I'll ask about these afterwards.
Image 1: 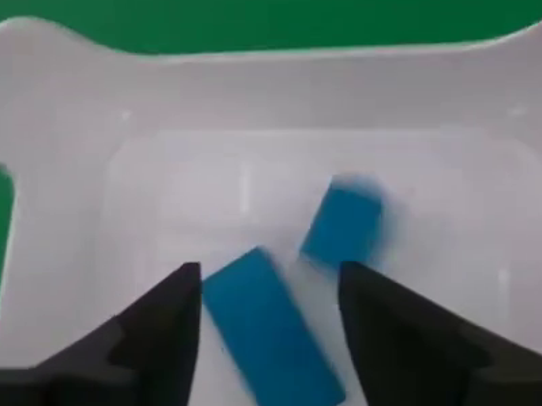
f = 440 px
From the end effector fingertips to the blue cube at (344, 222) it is 5 cm.
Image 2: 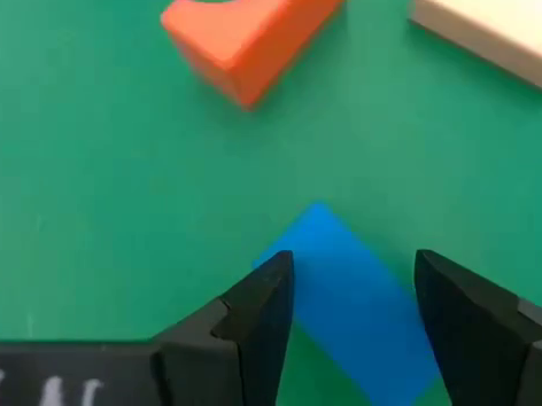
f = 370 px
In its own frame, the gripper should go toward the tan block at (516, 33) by 6 cm to the right and 7 cm up.
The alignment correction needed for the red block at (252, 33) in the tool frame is 3 cm to the left and 6 cm up.
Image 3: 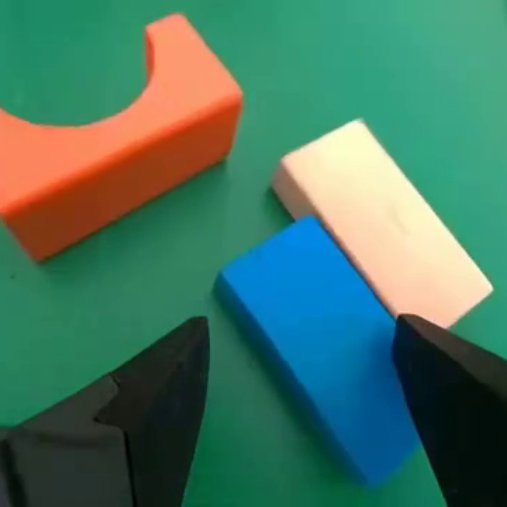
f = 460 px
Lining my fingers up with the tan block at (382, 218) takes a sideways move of 2 cm to the right.
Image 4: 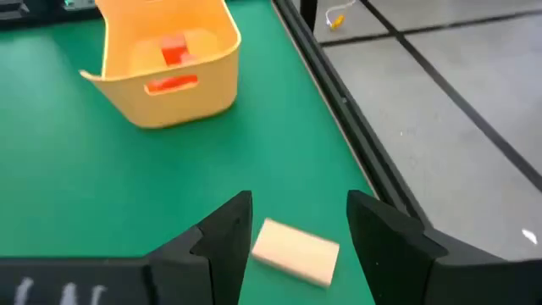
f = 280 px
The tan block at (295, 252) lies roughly 11 cm from the fingertips.
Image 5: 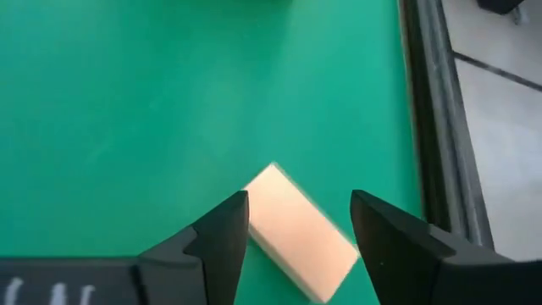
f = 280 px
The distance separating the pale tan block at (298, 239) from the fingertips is 3 cm.
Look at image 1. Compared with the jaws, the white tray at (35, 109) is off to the left.
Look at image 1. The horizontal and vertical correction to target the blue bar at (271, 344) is 0 cm to the right and 4 cm down.
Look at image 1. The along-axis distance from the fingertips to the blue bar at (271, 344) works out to 3 cm.
